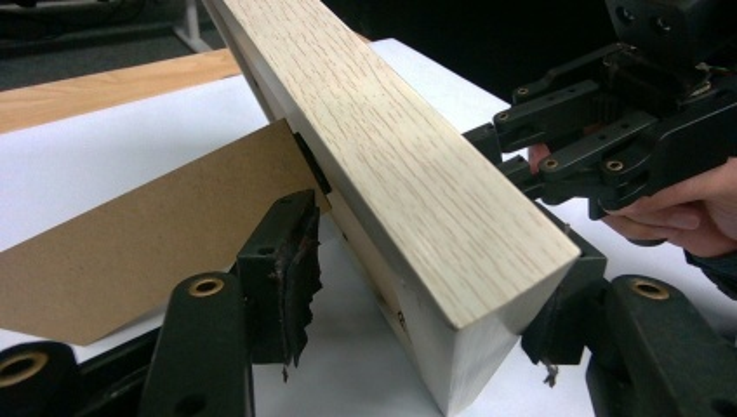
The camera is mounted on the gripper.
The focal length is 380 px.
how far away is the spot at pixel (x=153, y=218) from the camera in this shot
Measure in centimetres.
about 16.0 cm

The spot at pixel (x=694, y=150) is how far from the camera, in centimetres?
about 14.6 cm

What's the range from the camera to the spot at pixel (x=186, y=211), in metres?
about 0.159 m

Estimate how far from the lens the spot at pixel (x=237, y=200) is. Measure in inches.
about 6.2 in

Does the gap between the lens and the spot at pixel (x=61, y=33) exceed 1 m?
yep

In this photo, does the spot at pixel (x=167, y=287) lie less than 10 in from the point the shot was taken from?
yep

